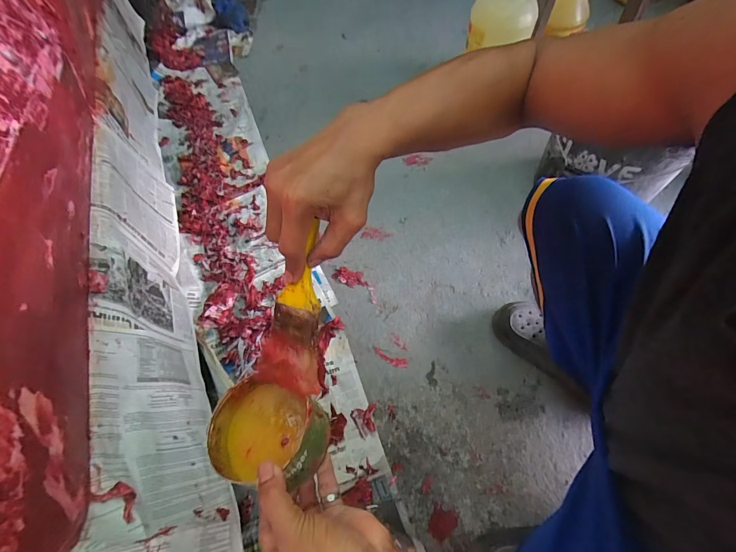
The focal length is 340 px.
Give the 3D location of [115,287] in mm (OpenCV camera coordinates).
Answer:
(-353, 16, 481)

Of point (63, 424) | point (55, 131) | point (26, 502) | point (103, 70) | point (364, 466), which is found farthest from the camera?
point (103, 70)

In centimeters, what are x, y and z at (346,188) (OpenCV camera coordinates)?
(-1.8, -7.2, 28.3)

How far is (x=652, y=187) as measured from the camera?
0.71m

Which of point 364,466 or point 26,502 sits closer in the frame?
point 26,502

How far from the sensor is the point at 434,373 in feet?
2.28

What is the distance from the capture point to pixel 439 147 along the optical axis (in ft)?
1.15

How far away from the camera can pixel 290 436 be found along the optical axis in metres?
0.34

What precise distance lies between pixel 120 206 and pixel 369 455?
0.61 meters

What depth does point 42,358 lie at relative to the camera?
30.6cm

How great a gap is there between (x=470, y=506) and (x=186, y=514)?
44.0 centimetres

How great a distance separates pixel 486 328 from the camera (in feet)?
2.42

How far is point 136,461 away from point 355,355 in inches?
16.22

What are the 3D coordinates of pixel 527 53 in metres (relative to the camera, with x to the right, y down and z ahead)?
(0.143, -0.199, 0.308)

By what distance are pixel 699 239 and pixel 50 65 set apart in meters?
0.77

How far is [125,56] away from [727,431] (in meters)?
1.37

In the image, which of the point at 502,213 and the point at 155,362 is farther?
the point at 502,213

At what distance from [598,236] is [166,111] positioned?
1353mm

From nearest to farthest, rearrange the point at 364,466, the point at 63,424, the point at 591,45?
the point at 591,45 < the point at 63,424 < the point at 364,466

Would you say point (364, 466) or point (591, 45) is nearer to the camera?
point (591, 45)

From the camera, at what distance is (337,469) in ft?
2.02

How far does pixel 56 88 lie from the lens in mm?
493

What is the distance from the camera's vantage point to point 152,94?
1.07m
